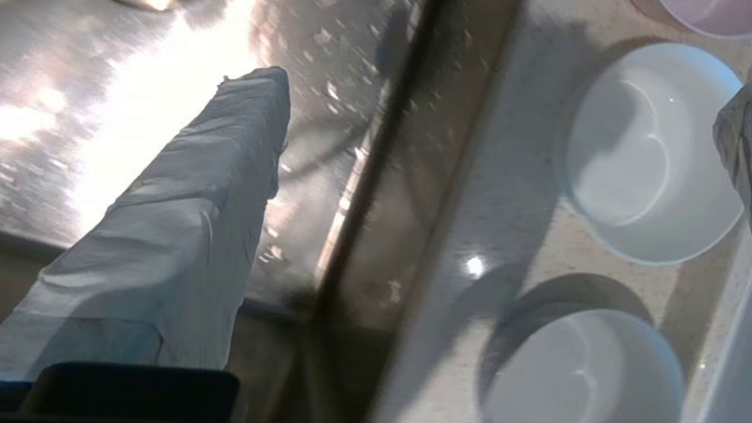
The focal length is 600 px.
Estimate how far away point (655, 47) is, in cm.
35.6
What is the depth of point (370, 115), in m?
0.544
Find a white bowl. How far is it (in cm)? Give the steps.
Position in the image: (641, 174)
Opposite edges: (647, 46), (649, 264)
Size in the image = sqrt((649 - 647)^2 + (264 - 46)^2) = 218 px
Real size: about 13.1 cm
Depth = focal length * real size / size in the image = 600 * 13.1 / 218 = 36.1 cm
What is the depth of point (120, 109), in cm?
49.7
